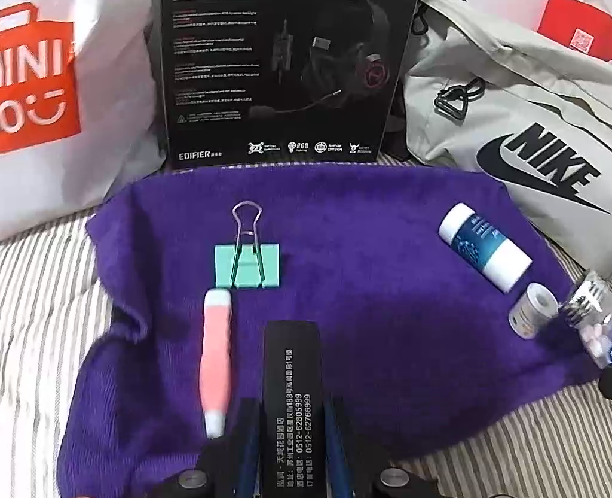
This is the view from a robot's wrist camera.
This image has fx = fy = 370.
Input: Given the spot at (x=191, y=354) and the spot at (x=466, y=252), return the one closer to the camera.
Output: the spot at (x=191, y=354)
Input: Locate any bag with one point.
Output: (x=553, y=150)
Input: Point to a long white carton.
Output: not in this picture
Input: need distance the spot at (x=473, y=376) to the black box at (x=285, y=42)
Measure in mm. A rough figure will do. Write numbers in words.
Output: two hundred eighty-seven millimetres
Input: So how far away from us is the spot at (x=373, y=405) in this picture in mm? A rough figure will do. Write numbers in words.
Output: one hundred eighty-eight millimetres
Input: How far away from the viewer does the white sack at (x=22, y=72) sit in mm? A rough figure will do. Write numbers in words.
Output: one hundred sixty millimetres
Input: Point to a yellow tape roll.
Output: can't see any yellow tape roll
